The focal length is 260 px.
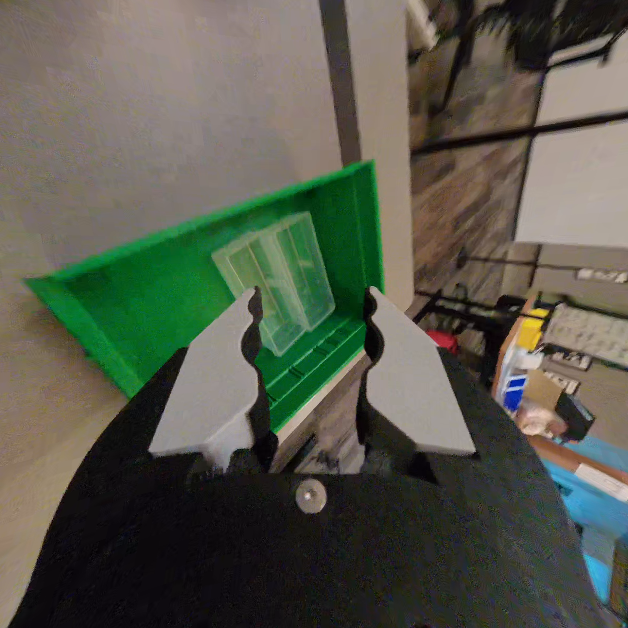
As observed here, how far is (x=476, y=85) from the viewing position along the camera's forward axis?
2.00 meters

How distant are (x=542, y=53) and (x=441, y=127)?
63.9 centimetres

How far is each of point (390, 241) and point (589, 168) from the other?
4.28m

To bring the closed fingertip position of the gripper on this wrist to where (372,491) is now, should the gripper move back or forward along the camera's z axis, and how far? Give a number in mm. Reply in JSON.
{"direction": "back", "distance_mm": 102}

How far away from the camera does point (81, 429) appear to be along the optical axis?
24.1 cm

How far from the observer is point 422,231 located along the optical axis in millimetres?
2034

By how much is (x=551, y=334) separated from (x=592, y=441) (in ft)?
13.47

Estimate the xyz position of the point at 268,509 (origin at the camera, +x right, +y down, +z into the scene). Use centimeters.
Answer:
(-0.8, 3.5, 4.7)

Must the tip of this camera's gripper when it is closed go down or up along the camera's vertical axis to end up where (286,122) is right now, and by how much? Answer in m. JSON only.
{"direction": "up", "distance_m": 0.205}

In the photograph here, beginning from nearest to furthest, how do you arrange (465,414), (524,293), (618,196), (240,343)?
(465,414) < (240,343) < (618,196) < (524,293)

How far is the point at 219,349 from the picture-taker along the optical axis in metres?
0.09

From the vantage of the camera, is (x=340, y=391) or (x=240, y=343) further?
(x=340, y=391)

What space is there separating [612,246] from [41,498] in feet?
16.82

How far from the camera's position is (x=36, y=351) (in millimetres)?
207

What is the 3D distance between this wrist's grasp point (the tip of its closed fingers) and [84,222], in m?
0.20

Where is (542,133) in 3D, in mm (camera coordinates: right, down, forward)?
(1150, -907, 1328)

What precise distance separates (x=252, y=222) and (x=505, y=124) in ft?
11.62

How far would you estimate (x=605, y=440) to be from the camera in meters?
3.68

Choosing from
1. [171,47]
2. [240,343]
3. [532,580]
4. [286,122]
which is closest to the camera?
[532,580]

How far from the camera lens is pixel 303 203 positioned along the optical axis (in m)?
0.35

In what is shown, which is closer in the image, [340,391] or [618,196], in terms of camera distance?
[340,391]

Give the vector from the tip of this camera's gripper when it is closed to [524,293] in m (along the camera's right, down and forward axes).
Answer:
(3.770, -0.351, 4.561)

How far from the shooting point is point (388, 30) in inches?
14.56

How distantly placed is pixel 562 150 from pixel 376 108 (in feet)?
14.14

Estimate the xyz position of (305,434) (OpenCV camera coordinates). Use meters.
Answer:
(-0.051, 0.762, 1.670)

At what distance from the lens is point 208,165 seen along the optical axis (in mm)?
259
